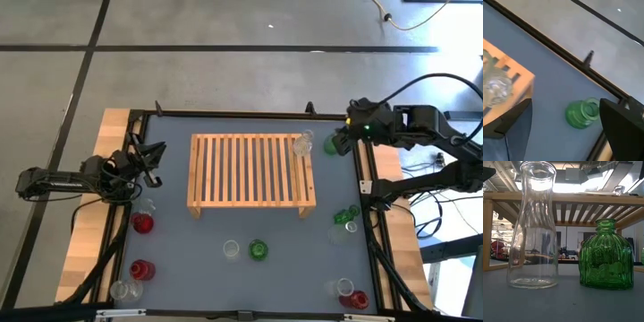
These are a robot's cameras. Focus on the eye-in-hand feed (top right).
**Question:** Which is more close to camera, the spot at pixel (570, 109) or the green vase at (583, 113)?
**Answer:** green vase at (583, 113)

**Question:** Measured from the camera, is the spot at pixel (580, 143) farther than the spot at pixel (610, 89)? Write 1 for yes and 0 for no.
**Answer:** 0

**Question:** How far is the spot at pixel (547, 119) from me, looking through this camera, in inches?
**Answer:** 16.1

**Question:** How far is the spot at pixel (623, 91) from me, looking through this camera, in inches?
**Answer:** 18.9

